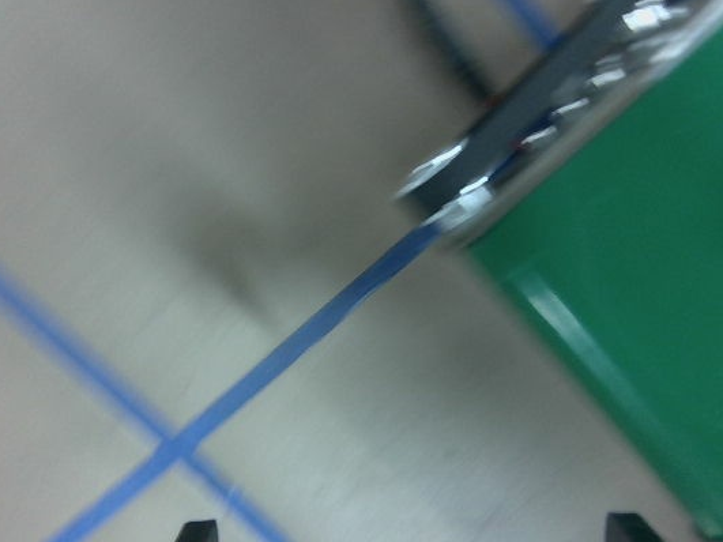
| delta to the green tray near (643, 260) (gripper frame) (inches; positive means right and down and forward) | (3.6, -2.6, 3.1) |
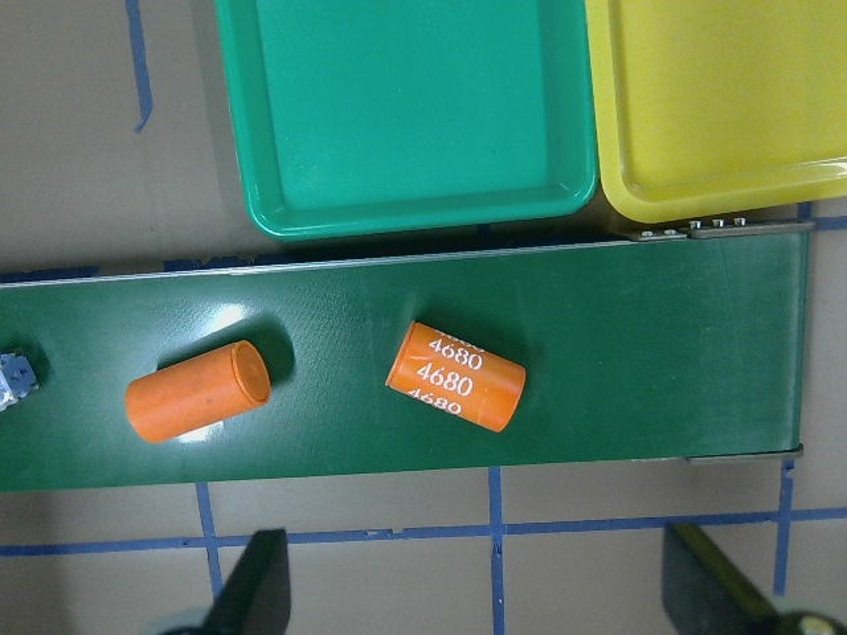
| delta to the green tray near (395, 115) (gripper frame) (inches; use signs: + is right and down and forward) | (-1.4, -6.7, 12.0) |
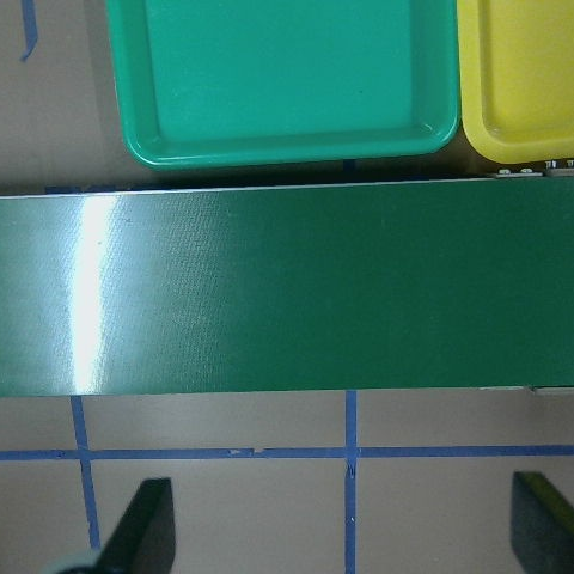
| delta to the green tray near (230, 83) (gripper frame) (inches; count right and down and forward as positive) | (-2.5, -7.2, 11.4) |
